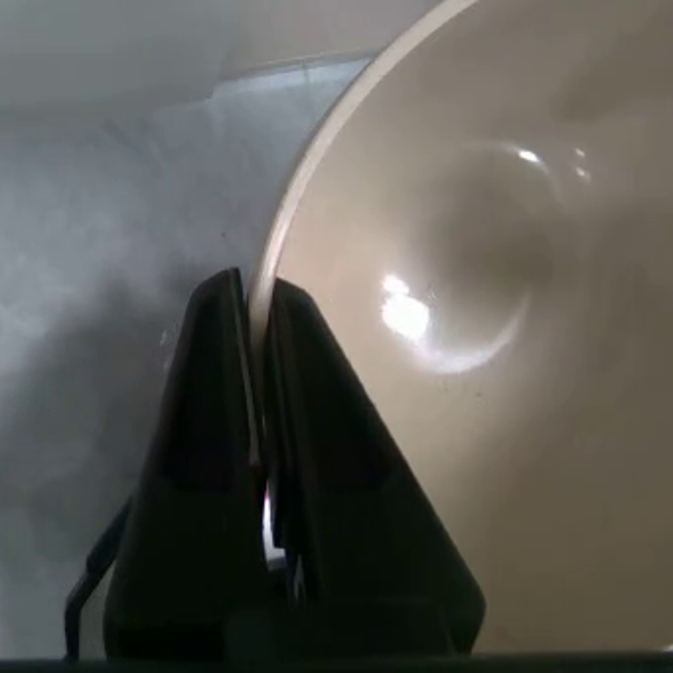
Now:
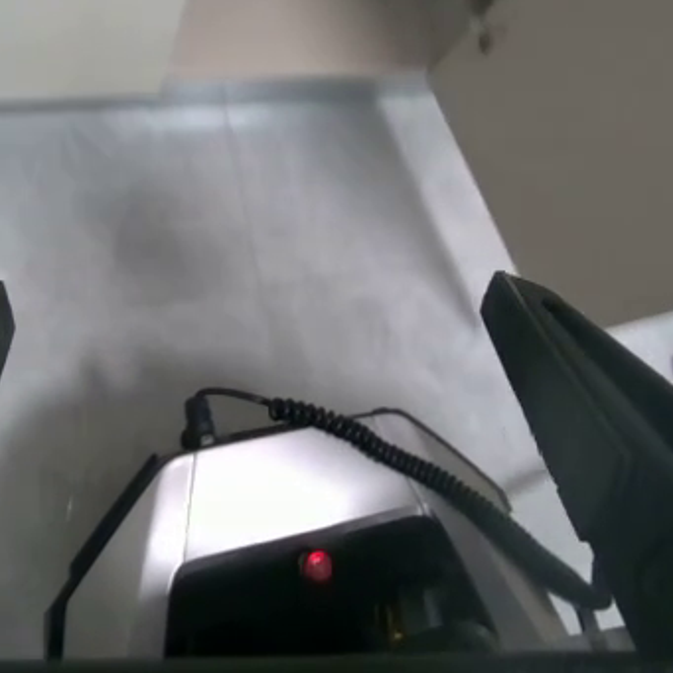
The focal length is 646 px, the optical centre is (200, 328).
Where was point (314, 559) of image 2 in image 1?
out of view
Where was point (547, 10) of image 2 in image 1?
out of view
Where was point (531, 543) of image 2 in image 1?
out of view
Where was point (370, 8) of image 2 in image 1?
out of view
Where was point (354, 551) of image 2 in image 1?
out of view
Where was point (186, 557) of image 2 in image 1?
out of view
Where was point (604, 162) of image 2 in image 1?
out of view
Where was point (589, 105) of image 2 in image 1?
out of view
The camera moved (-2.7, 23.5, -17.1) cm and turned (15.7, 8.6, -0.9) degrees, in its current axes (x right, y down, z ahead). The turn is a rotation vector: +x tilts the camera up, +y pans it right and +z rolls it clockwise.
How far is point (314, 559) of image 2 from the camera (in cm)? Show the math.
Match in image 1: out of view, so can't triangulate
Estimated depth: about 54.8 cm
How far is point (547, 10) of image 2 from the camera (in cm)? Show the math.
Match in image 1: out of view, so can't triangulate
Estimated depth: about 67.4 cm
